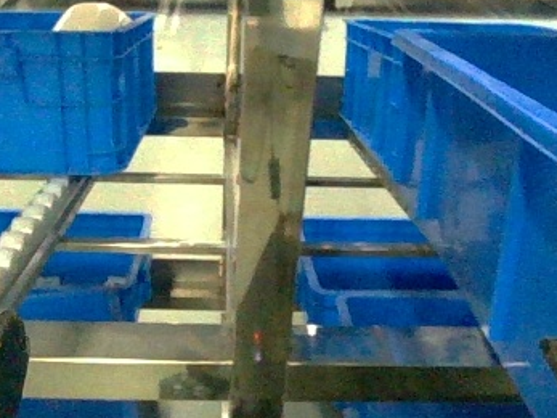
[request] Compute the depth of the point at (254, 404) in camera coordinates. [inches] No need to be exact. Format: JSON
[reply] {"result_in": 18}
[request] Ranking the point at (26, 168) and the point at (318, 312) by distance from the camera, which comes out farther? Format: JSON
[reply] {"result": "point at (318, 312)"}
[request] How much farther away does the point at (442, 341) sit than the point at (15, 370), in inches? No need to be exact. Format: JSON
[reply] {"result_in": 14}
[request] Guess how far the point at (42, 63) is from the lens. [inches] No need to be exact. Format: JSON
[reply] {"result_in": 26}
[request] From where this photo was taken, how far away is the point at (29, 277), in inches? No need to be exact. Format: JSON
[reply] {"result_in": 22}
